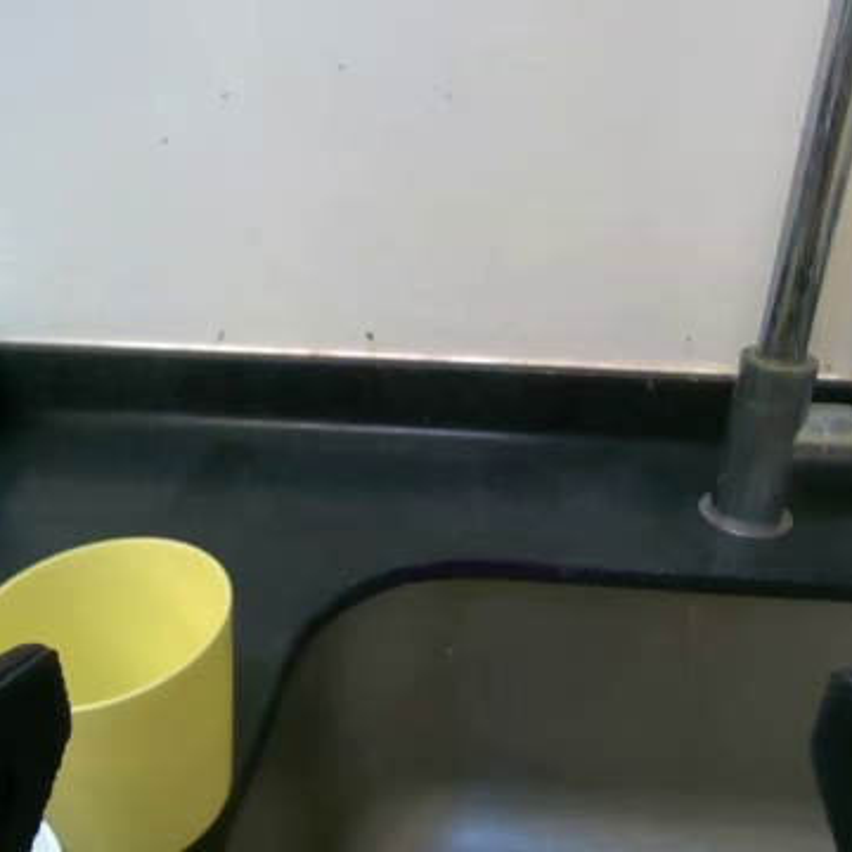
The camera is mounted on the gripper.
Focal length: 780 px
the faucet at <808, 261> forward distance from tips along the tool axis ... 28 cm
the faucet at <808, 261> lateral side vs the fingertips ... right
